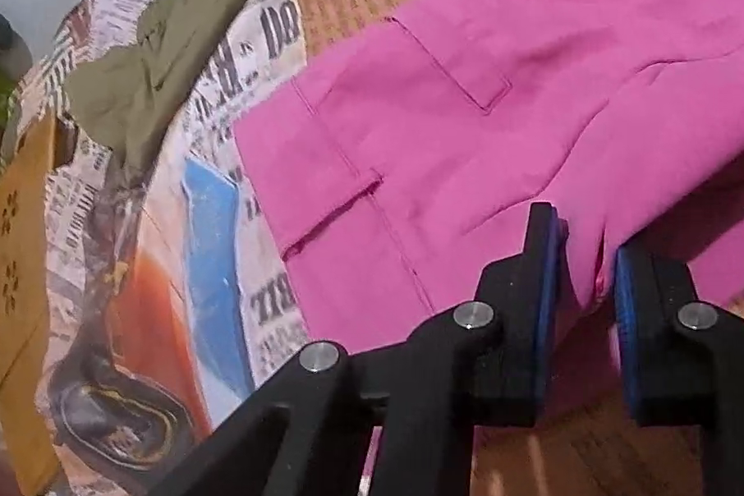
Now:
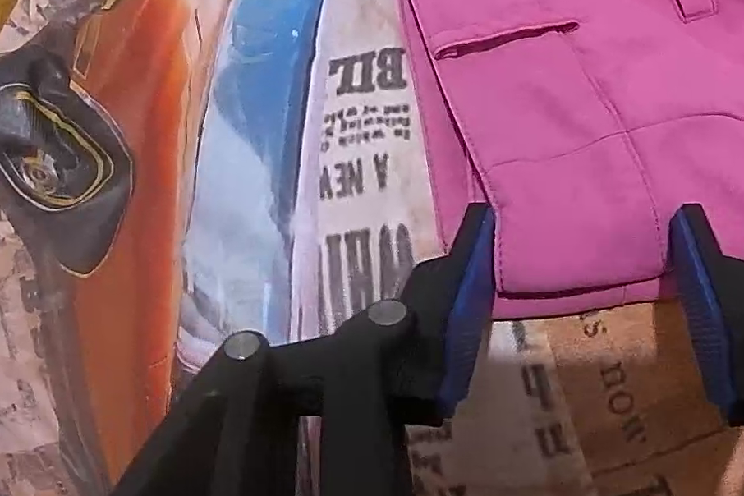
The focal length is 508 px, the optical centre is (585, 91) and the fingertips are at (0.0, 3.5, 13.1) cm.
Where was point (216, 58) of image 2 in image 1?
[189, 318]
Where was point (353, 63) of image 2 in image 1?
[263, 295]
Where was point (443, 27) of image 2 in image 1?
[284, 233]
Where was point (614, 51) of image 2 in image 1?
[419, 189]
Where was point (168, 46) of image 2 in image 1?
[166, 312]
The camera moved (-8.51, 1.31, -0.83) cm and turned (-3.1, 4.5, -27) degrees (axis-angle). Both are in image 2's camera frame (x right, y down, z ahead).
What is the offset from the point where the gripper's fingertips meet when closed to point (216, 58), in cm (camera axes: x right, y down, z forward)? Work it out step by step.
Same point in image 1: (189, 318)
Lens distortion: too large to triangulate
Depth: about 16.7 cm
Right of the camera: about -15.1 cm
Down from the camera: about -1.4 cm
Offset = (right, down, depth) - fingertips = (-15.1, -1.4, 16.7) - (0.0, 3.5, 13.1) = (-15.1, -4.9, 3.6) cm
Is that point where the fingertips would close? no
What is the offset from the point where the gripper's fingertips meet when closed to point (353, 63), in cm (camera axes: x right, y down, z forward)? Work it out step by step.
Same point in image 1: (263, 295)
Lens distortion: too large to triangulate
Depth: about 16.6 cm
Right of the camera: about -8.2 cm
Down from the camera: about -1.0 cm
Offset = (right, down, depth) - fingertips = (-8.2, -1.0, 16.6) - (0.0, 3.5, 13.1) = (-8.2, -4.5, 3.5) cm
Is that point where the fingertips would close? no
